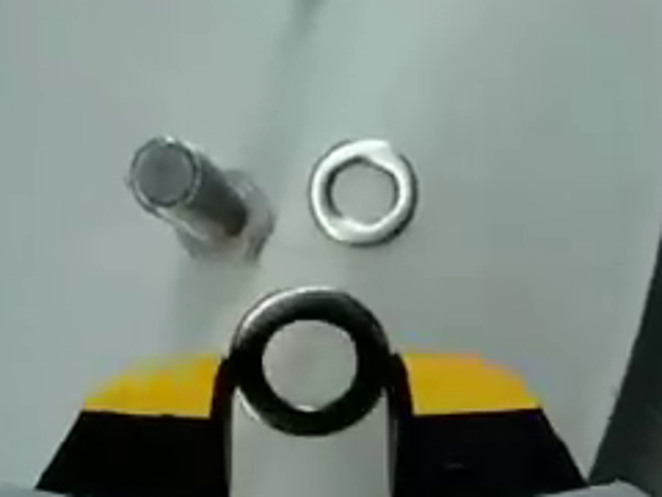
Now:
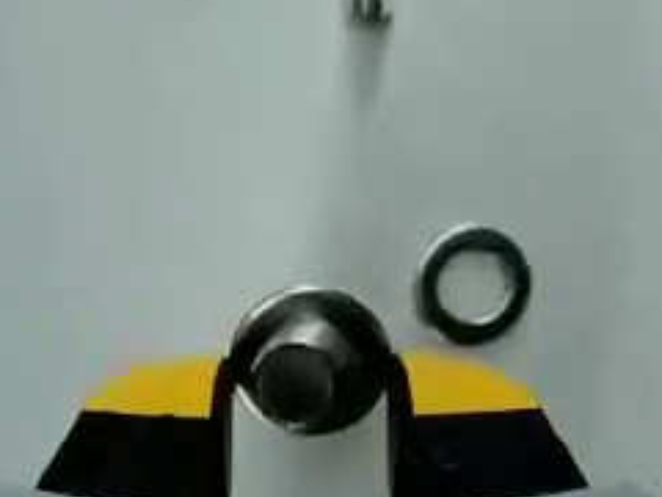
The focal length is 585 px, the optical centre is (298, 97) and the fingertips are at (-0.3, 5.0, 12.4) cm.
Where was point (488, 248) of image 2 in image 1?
[384, 163]
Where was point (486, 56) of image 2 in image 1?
[417, 8]
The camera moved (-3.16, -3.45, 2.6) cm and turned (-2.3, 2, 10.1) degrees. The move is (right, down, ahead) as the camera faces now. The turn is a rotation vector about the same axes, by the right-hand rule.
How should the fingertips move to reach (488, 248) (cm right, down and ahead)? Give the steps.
Same point in image 1: (384, 163)
Lens distortion: large, but it has little effect on this depth
Corrected for the turn = (384, 163) rotated by (2.3, -2, -10.1) degrees = (371, 125)
Parallax in y = 125 - 248 = -123 px
Pixels from centre = 125 - 97 = 28 px
Depth = (focal length · move down - pixels from centre · move ahead) / parallax = (585 · (-3.45) - 28 · 2.6) / (-123) = (-2018.25 - 72.8) / (-123) = -2091.05 / (-123) = 17.0 cm
Right of the camera ≈ 5.9 cm
Down from the camera ≈ 4.7 cm
Offset = (right, down, depth) - fingertips = (5.9, 4.7, 17.0) - (-0.3, 5.0, 12.4) = (6.2, -0.3, 4.6) cm
Between the fingers? no
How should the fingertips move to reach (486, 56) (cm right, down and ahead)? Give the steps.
Same point in image 1: (417, 8)
Lens distortion: small
Corrected for the turn = (417, 8) rotated by (2.3, -2, -10.1) degrees = (377, -33)
Parallax in x = 377 - 486 = -109 px
Pixels from centre = 377 - 298 = 79 px
Depth = (focal length · move right - pixels from centre · move ahead) / parallax = (585 · (-3.16) - 79 · 2.6) / (-109) = (-1848.6 - 205.4) / (-109) = -2054 / (-109) = 18.8 cm
Right of the camera ≈ 6.3 cm
Down from the camera ≈ -1.4 cm
Offset = (right, down, depth) - fingertips = (6.3, -1.4, 18.8) - (-0.3, 5.0, 12.4) = (6.6, -6.4, 6.4) cm
Between the fingers? no
